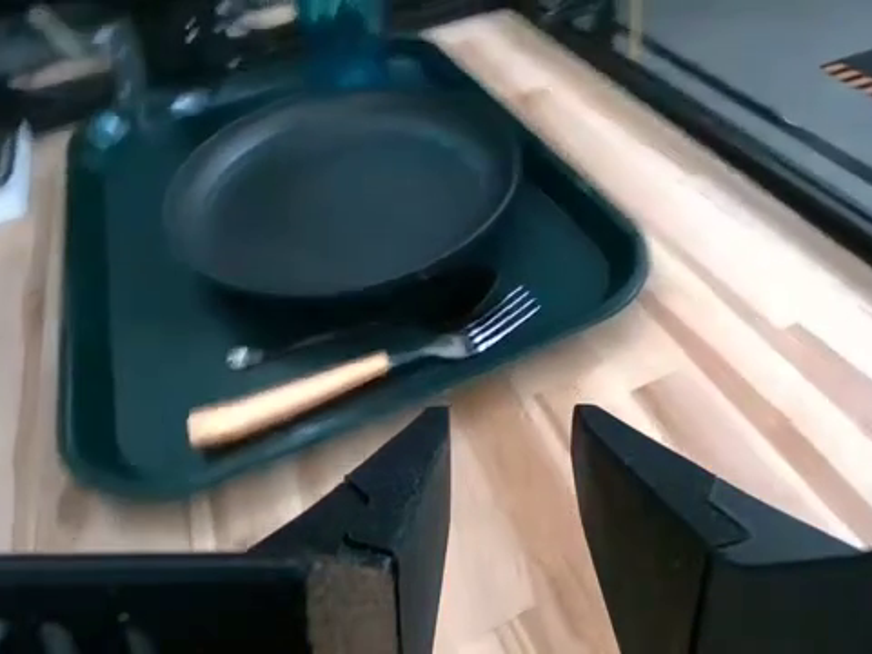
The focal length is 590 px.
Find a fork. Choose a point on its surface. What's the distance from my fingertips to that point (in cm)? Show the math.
Where the fingertips would meet: pixel (520, 431), depth ~ 10.9 cm
Fork: pixel (222, 424), depth ~ 31.2 cm
Ahead = object depth - fingertip depth = 31.2 - 10.9 = 20.3 cm
Right of the fingertips ~ -13.8 cm
Down from the fingertips ~ 3.1 cm
Distance = sqrt(ahead**2 + right**2 + down**2) = sqrt(20.3**2 + (-13.8)**2 + 3.1**2) = 24.7 cm
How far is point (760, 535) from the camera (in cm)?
6.2
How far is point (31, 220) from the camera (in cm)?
46.8
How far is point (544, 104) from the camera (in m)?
0.527
